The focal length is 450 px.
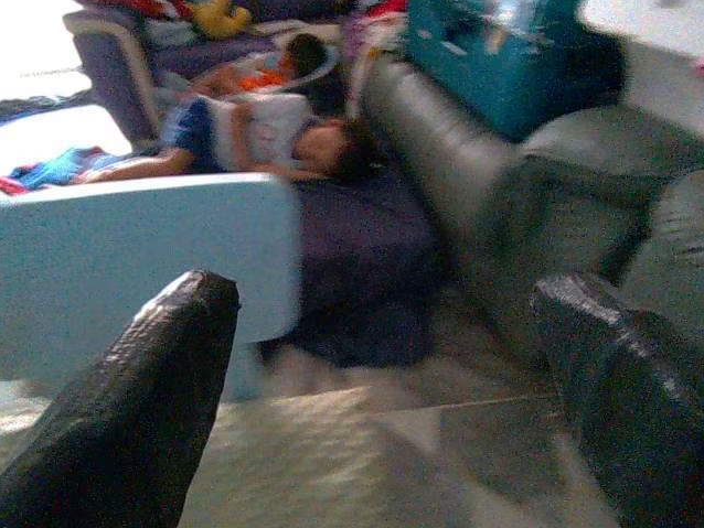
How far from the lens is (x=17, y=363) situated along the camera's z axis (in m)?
0.459

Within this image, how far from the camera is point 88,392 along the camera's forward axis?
0.059 metres

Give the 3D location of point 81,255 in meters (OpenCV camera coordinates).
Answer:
(-0.252, -0.008, 0.413)

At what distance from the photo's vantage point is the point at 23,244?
39.8 centimetres

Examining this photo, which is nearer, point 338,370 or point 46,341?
point 46,341

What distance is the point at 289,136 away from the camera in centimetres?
114.1

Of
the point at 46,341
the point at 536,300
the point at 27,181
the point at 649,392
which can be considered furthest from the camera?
the point at 27,181

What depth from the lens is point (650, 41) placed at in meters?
0.544

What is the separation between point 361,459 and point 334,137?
32.61 inches

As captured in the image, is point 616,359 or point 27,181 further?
point 27,181

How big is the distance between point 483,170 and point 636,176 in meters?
0.297

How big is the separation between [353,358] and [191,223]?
65.1 centimetres

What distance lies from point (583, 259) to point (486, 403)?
1.325 feet

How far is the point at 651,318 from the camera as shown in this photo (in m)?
0.074

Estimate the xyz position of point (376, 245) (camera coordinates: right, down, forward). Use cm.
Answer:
(5.4, -4.0, 96.3)

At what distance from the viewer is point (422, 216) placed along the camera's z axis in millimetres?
1037

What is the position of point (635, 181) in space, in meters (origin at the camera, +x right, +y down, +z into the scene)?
(0.367, -0.107, 0.572)

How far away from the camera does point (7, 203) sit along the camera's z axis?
38.1cm

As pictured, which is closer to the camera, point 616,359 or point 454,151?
point 616,359

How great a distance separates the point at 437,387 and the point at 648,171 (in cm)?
59.3

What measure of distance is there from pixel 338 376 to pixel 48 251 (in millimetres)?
679

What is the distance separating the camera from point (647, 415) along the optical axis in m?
0.067

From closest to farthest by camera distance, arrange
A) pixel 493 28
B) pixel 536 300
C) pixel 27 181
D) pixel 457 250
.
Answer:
pixel 536 300
pixel 493 28
pixel 457 250
pixel 27 181
